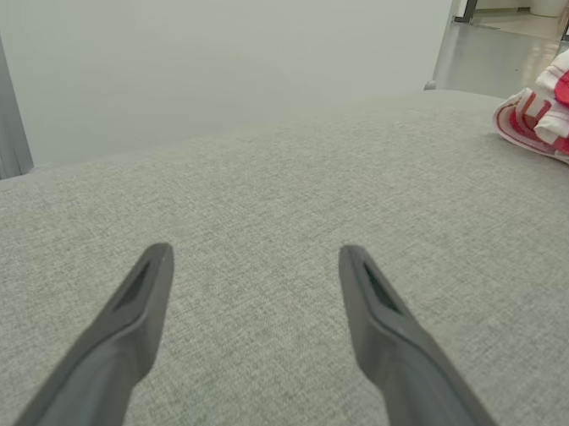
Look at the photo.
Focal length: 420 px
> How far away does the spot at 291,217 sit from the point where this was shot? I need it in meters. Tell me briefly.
Somewhere near 0.220 m.
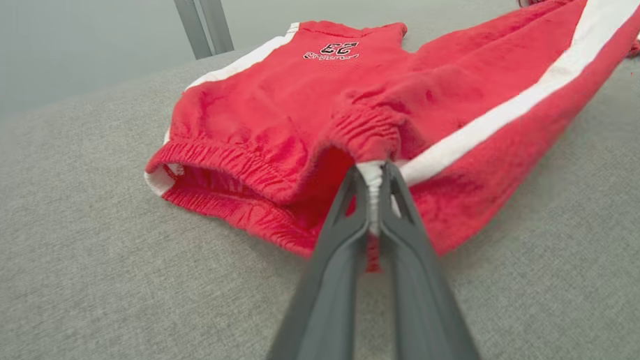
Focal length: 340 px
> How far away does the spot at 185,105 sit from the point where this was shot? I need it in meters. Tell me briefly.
Somewhere near 0.251 m.
